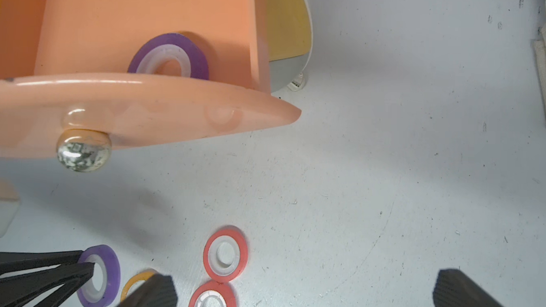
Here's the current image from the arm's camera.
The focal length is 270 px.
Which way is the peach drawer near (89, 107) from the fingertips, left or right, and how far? It comes to 8.4 centimetres left.
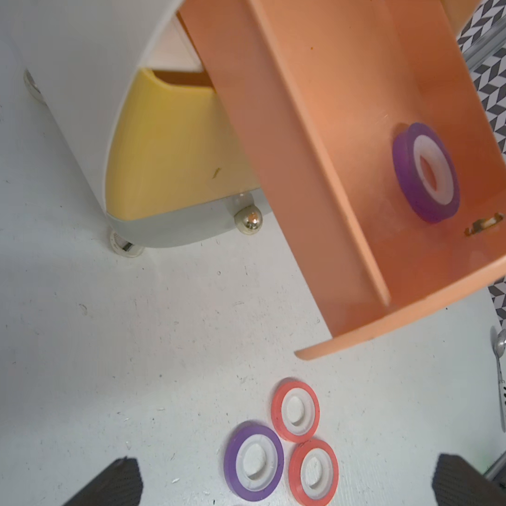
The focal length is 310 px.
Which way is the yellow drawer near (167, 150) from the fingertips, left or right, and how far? It comes to 3.8 centimetres left.
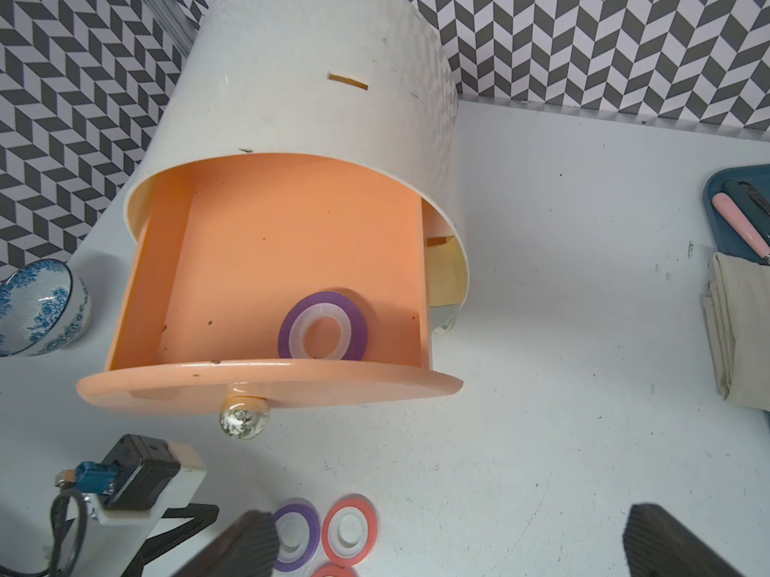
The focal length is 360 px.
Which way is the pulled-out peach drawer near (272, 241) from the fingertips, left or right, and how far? It comes to 10.8 centimetres left.
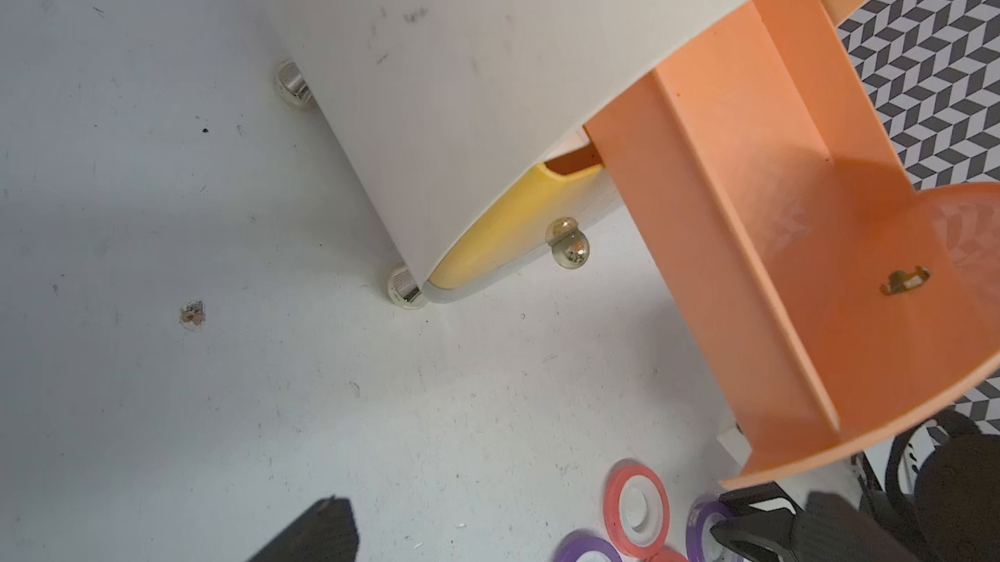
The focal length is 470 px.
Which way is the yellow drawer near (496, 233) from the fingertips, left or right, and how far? It comes to 1.4 centimetres left.
